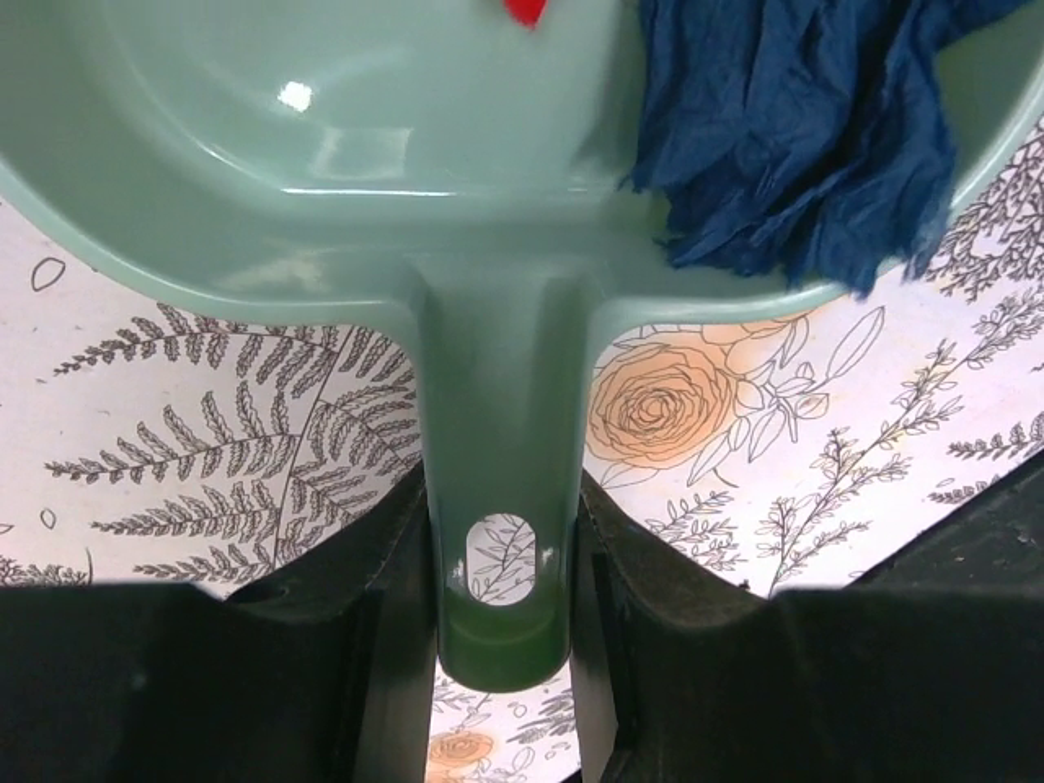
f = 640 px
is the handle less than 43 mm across Yes
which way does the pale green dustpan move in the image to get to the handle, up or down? Down
